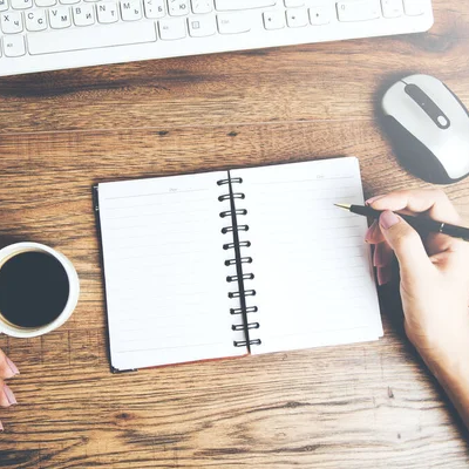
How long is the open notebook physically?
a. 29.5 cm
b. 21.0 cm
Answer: b. 21.0 cm
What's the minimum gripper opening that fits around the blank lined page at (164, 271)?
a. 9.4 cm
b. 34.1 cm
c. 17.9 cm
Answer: a. 9.4 cm
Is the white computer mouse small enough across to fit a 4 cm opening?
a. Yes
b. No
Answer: b. No
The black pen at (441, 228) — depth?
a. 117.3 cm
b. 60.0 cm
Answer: b. 60.0 cm
